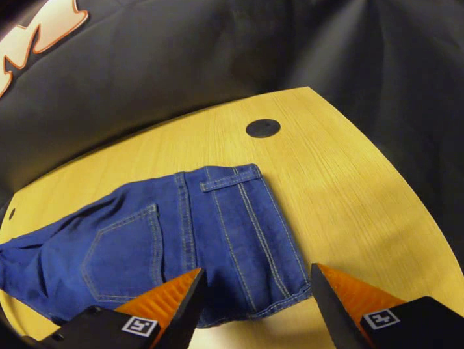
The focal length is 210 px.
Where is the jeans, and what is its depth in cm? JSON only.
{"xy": [230, 223], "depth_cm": 19.9}
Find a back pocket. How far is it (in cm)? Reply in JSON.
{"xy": [126, 249], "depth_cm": 19.1}
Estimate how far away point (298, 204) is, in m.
0.217
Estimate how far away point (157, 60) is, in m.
0.298
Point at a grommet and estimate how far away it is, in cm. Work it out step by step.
Location: (262, 128)
Edges: (245, 131), (280, 126)
Span in pixels = √((280 − 245)² + (131 − 126)²) = 35 px
Physical span ≈ 5.7 cm
Depth = focal length × physical span ÷ span in pixels = 210 × 5.7 ÷ 35 = 34.2 cm
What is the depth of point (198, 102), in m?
0.401
